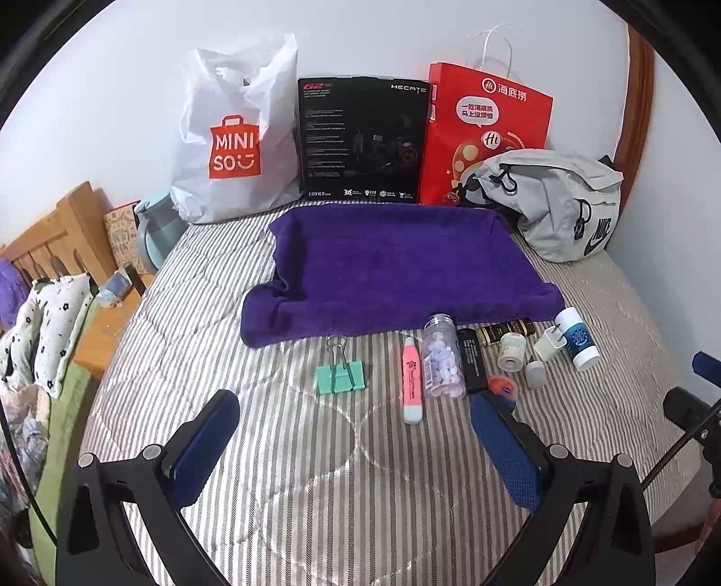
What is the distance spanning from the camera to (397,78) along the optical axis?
31.3 centimetres

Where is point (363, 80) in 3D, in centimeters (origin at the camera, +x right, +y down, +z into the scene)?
(1.2, -36.0, 31.8)

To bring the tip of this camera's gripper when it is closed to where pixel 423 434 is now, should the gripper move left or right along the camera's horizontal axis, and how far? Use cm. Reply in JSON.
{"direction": "right", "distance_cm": 5.8}

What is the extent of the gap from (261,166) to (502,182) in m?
0.376

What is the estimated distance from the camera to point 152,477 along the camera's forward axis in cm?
5.0

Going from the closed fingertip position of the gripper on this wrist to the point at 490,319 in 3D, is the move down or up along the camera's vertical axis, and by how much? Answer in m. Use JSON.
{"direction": "up", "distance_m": 0.027}

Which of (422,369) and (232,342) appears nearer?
(422,369)

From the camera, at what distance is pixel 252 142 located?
33.3 cm

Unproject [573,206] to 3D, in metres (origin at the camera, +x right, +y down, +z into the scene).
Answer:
(0.338, -0.165, 0.307)

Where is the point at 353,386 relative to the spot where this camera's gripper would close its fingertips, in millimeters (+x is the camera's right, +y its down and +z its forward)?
(-2, 32, 115)

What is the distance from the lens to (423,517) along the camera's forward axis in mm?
169

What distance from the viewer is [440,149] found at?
38.9 centimetres

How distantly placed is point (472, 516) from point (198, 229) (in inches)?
22.75

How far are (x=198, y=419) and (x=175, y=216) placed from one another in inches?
21.12

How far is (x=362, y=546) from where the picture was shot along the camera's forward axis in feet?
0.506

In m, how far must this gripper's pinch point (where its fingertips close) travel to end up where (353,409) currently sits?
0.117

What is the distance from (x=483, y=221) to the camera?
1.337ft

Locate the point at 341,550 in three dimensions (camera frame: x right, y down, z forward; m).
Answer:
(-0.011, 0.180, 0.152)

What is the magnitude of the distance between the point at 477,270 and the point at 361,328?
195 mm

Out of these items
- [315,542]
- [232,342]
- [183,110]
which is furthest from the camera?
[183,110]

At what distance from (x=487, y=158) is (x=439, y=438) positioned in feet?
1.367

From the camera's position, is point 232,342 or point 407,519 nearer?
point 407,519

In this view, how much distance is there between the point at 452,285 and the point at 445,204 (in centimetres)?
21.0

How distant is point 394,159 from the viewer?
1.386 ft

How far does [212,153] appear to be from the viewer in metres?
0.343

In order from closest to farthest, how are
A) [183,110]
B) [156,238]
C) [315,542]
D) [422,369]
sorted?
[315,542] → [422,369] → [183,110] → [156,238]

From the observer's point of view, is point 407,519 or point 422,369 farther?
point 422,369
